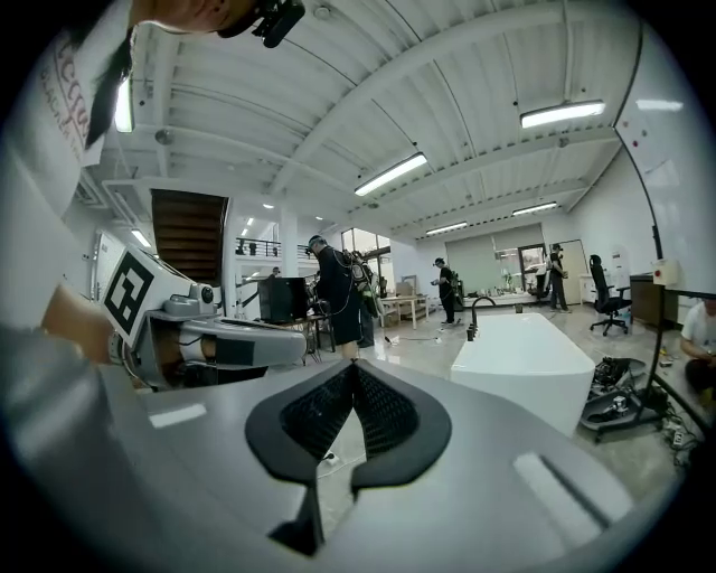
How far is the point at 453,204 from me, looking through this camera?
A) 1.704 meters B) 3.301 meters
B
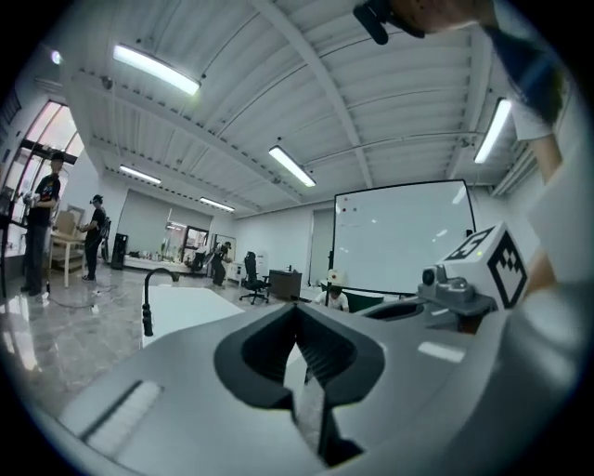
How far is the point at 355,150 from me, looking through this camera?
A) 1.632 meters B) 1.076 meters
A
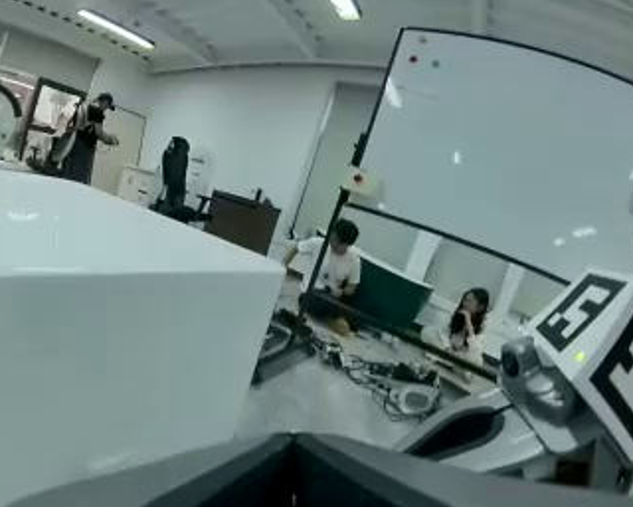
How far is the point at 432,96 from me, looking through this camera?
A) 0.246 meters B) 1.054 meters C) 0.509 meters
B
